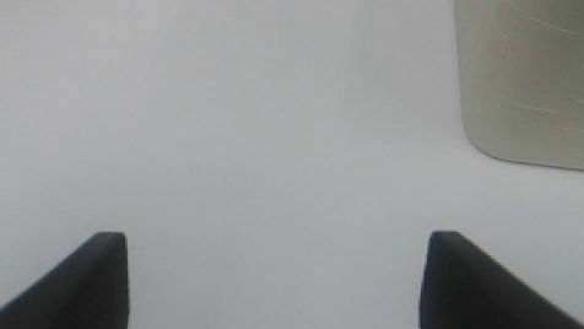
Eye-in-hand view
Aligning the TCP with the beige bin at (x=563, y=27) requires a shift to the right.
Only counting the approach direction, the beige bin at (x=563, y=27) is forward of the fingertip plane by 223mm.
